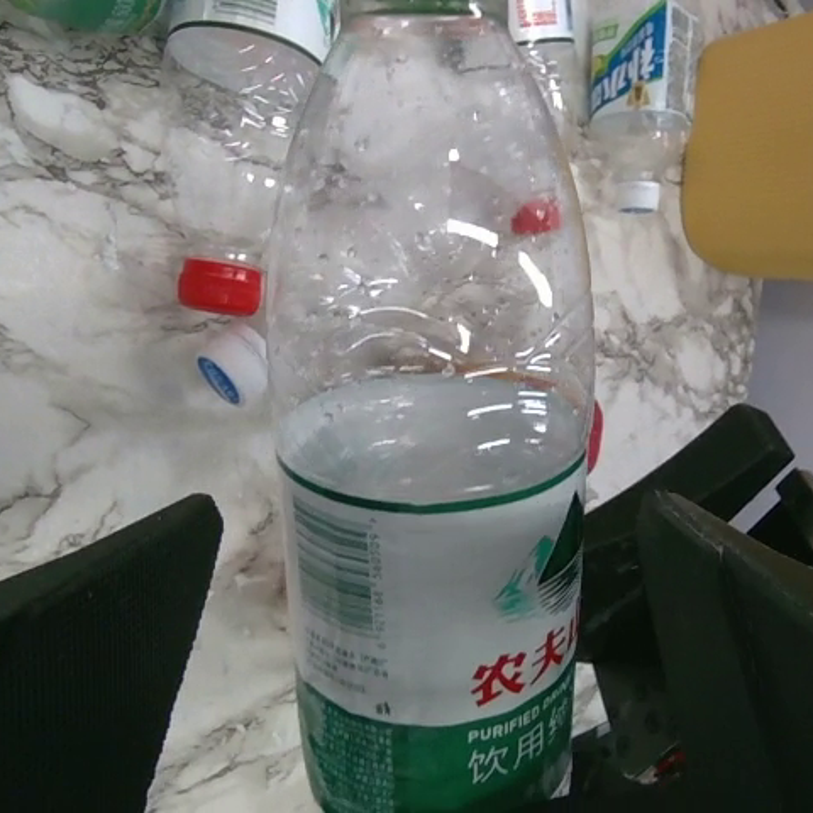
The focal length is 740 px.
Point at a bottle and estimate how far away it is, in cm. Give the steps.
Location: (642, 34)
Endpoints: (590, 105), (691, 107)
Apparent span = √((691 − 590)² + (107 − 105)²) = 101 px
True span ≈ 6.9 cm
Distance = focal length × true span ÷ apparent span = 740 × 6.9 ÷ 101 = 50.6 cm
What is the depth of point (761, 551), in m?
0.11
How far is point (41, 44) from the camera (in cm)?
26.8
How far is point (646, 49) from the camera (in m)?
0.48
